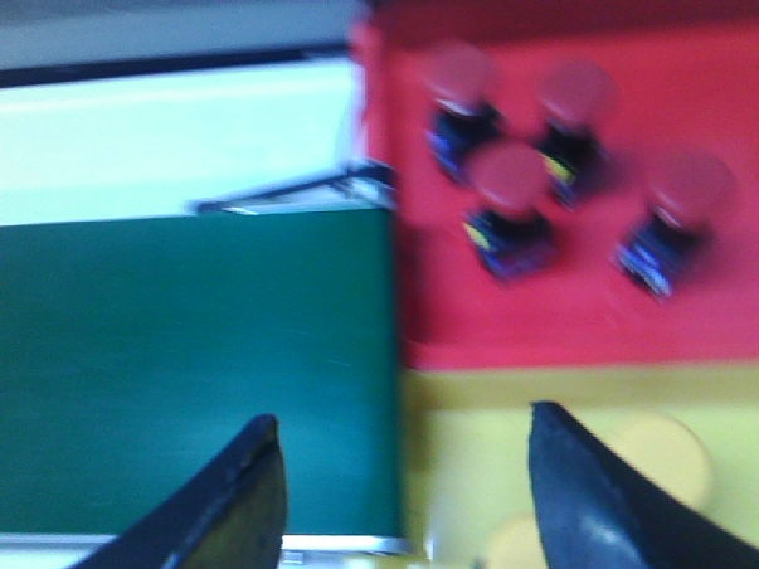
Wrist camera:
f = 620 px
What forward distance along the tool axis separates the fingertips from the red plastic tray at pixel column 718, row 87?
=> Approximately 33.0 centimeters.
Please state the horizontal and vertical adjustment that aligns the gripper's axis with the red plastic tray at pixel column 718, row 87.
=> Right: 20.2 centimeters, then up: 5.0 centimeters.
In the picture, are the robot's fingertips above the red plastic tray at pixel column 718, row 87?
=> No.
